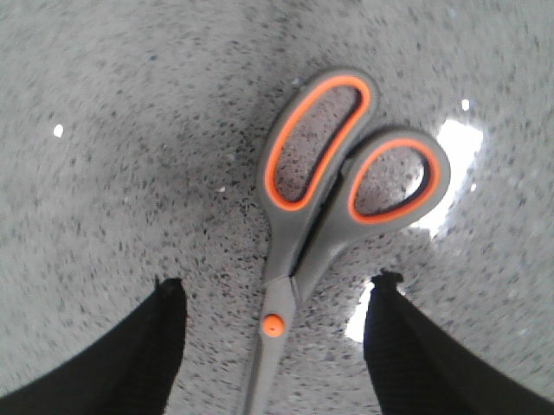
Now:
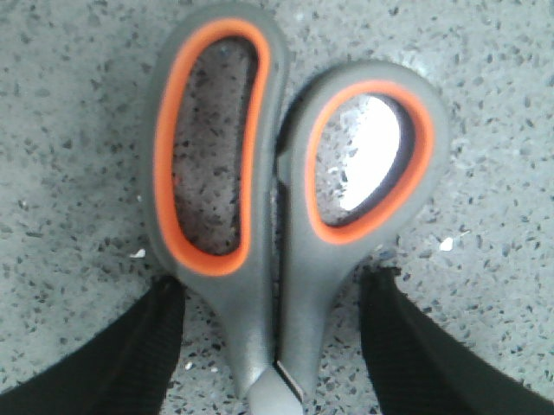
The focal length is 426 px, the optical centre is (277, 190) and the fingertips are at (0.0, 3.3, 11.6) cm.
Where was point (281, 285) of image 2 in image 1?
[314, 230]
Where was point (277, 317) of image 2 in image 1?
[301, 249]
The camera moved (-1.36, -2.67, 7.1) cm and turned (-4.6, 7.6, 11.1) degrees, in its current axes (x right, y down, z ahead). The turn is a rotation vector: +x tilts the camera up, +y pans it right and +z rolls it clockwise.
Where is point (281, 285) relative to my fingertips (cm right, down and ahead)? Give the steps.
Same point in image 1: (314, 230)
Lens distortion: small
Without the rotation = (314, 230) rotated by (4.6, -7.6, -11.1) degrees = (261, 193)
Shift in y = 193 − 285 = -92 px
Pixels from centre = 193 − 190 = 3 px
Depth = (focal length × move down − pixels from centre × move ahead) / shift = (426 × (-2.67) − 3 × 7.1) / (-92) = (-1137.42 − 21.3) / (-92) = -1158.72 / (-92) = 12.6 cm
Right of the camera = (x − centre x) × depth / focal length = (281 − 277) × 12.6 / 426 = 0.1 cm
Down from the camera = (y − centre y) × depth / focal length = (285 − 190) × 12.6 / 426 = 2.8 cm
From the fingertips = (right, down, depth) − fingertips = (0.1, 2.8, 12.6) − (0.0, 3.3, 11.6) = (0.1, -0.5, 1.0) cm
Between the fingers? maybe
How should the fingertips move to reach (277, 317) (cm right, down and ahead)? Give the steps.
Same point in image 1: (301, 249)
Lens distortion: small
Without the rotation = (301, 249) rotated by (4.6, -7.6, -11.1) degrees = (252, 214)
Shift in y = 214 − 317 = -103 px
Pixels from centre = 214 − 190 = 24 px
Depth = (focal length × move down − pixels from centre × move ahead) / shift = (426 × (-2.67) − 24 × 7.1) / (-103) = (-1137.42 − 170.4) / (-103) = -1307.82 / (-103) = 12.7 cm
Right of the camera = (x − centre x) × depth / focal length = (277 − 277) × 12.7 / 426 = 0.0 cm
Down from the camera = (y − centre y) × depth / focal length = (317 − 190) × 12.7 / 426 = 3.8 cm
From the fingertips = (right, down, depth) − fingertips = (0.0, 3.8, 12.7) − (0.0, 3.3, 11.6) = (0.0, 0.5, 1.1) cm
Between the fingers? maybe
